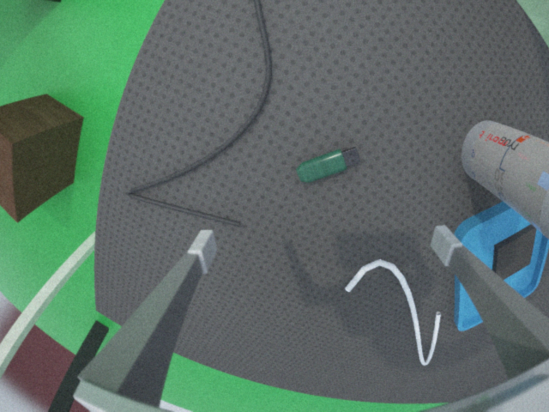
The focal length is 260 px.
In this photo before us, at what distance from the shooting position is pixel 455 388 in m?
0.429

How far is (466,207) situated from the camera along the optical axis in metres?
0.202

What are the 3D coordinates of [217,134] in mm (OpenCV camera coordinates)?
(-46, -56, 194)

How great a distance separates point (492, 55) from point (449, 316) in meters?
0.330

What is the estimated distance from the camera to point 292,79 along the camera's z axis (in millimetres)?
170

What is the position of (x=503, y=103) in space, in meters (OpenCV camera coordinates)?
(0.203, -0.095, 0.151)

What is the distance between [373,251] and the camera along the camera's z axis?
23.3cm

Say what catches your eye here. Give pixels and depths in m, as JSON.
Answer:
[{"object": "USB stick", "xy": [327, 165], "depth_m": 0.188}, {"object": "tile", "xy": [514, 252], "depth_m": 0.208}]

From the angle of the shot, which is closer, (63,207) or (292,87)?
(292,87)

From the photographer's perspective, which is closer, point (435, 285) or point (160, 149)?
point (160, 149)

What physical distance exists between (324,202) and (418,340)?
27.2cm

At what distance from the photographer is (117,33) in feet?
2.828

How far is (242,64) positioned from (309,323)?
0.284 m

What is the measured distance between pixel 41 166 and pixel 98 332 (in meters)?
1.787

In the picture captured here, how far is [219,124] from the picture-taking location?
0.190 m

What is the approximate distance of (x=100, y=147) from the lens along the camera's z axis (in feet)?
3.716

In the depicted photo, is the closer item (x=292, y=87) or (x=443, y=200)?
(x=292, y=87)

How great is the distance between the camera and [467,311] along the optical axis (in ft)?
0.883
